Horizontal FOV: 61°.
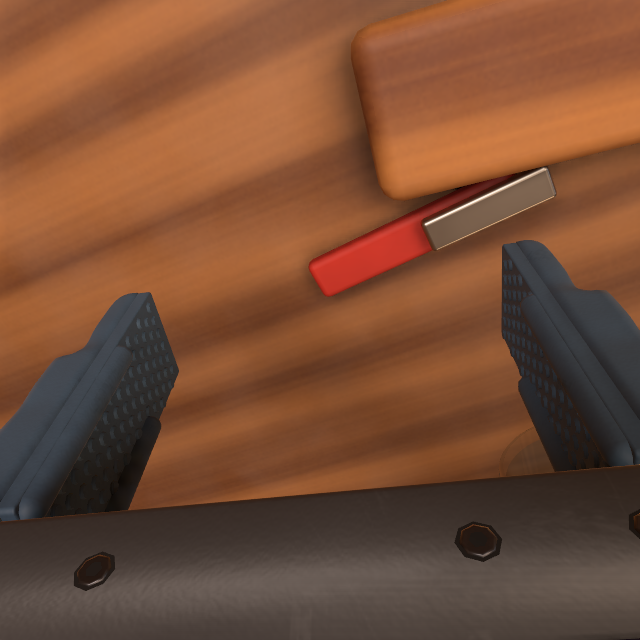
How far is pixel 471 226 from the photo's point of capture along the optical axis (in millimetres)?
210

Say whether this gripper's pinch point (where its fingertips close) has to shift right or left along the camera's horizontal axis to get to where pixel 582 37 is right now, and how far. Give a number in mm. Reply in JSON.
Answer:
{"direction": "right", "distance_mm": 79}

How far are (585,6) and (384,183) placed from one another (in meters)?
0.080

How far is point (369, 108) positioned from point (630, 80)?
0.083 metres

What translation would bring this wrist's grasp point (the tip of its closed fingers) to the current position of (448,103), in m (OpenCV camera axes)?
(0.040, -0.069, 0.027)

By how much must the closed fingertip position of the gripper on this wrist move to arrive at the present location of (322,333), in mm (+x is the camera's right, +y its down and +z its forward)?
(-1, 9, 101)

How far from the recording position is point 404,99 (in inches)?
7.11

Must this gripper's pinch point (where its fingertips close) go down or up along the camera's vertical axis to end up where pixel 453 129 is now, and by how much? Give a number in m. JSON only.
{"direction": "up", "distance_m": 0.062}

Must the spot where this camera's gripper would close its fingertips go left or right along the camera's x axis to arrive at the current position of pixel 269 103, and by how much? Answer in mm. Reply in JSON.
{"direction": "left", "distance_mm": 21}

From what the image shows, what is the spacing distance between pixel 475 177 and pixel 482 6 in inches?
2.08

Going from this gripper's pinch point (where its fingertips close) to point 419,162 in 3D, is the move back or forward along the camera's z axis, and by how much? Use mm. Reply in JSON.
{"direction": "forward", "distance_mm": 37}

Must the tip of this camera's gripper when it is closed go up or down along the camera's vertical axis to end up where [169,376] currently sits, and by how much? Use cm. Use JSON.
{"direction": "down", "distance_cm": 1.8}

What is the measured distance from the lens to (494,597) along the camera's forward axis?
5.3 cm

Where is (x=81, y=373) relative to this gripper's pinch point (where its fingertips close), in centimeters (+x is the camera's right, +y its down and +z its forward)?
(-5.4, 1.4, -3.5)

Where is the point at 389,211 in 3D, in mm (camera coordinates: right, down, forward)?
(28, -44, 223)

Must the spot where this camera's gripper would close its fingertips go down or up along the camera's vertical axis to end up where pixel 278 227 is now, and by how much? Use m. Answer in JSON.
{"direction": "up", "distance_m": 0.036}

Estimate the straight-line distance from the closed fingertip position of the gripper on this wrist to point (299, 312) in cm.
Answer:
9.7

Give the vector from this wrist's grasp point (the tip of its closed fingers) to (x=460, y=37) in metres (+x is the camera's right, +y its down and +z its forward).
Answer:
(0.042, -0.086, 0.017)

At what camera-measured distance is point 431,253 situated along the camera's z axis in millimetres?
232

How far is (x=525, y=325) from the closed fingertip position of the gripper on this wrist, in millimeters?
53
